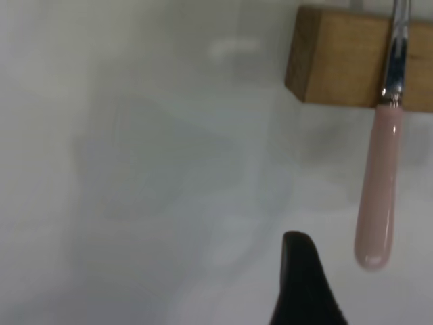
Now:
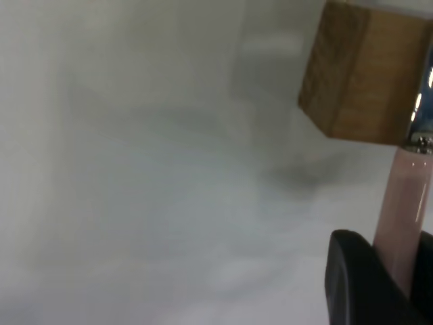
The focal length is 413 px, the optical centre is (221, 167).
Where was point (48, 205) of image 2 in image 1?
[100, 176]
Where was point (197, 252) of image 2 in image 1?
[218, 213]
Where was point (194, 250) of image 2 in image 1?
[215, 211]
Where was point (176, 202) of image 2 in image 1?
[200, 170]
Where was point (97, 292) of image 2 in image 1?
[138, 250]
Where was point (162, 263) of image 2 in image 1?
[190, 223]
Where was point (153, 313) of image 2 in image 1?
[184, 268]
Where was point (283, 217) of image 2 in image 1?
[286, 181]
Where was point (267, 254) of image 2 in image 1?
[276, 214]
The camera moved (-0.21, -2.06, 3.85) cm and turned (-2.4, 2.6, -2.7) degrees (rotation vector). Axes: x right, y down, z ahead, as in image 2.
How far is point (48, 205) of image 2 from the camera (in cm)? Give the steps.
In image 1: (100, 176)
Lens distortion: small
With the camera's turn undone = (100, 176) rotated by (2.4, -2.6, 2.7) degrees = (79, 152)
Parallax in y = 152 - 205 = -53 px
Pixels from centre = 152 - 167 = -15 px
Depth = (focal length * move down - pixels from centre * move ahead) / parallax = (413 * (-2.06) - (-15) * 3.85) / (-53) = (-850.78 - (-57.75)) / (-53) = -793.03 / (-53) = 15.0 cm
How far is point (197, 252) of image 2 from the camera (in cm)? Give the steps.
In image 1: (218, 213)
Lens distortion: small
With the camera's turn undone = (218, 213) rotated by (2.4, -2.6, 2.7) degrees = (198, 195)
Parallax in y = 195 - 252 = -57 px
Pixels from centre = 195 - 167 = 28 px
Depth = (focal length * move down - pixels from centre * move ahead) / parallax = (413 * (-2.06) - 28 * 3.85) / (-57) = (-850.78 - 107.8) / (-57) = -958.58 / (-57) = 16.8 cm
